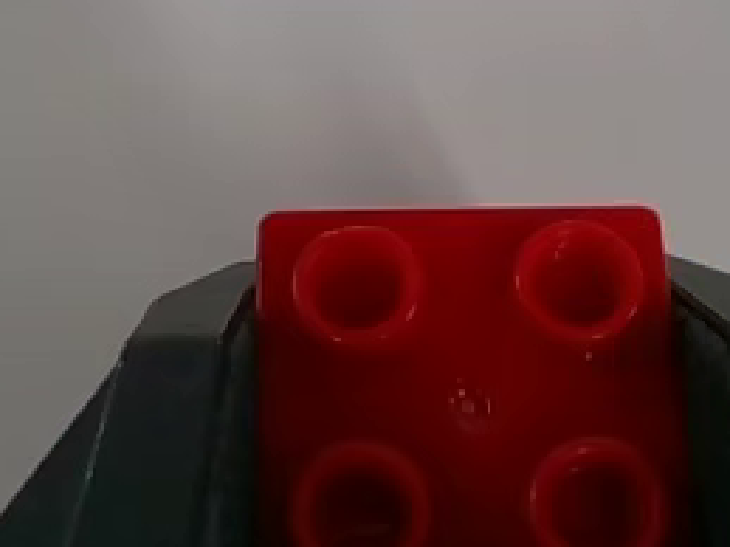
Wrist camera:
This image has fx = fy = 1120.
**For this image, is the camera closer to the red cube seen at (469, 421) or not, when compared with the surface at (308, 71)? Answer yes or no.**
yes

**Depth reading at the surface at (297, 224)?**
3.3 inches

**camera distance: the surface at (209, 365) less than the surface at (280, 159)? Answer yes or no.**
yes

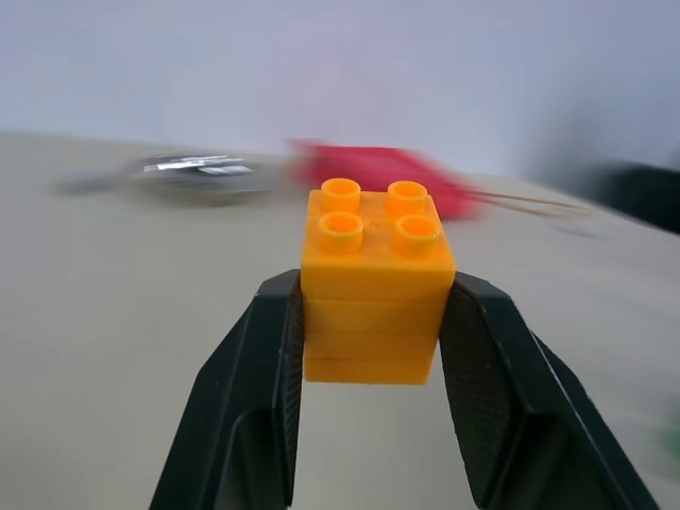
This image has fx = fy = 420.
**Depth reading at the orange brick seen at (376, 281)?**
3.4 inches

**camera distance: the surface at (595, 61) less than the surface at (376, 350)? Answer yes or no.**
no

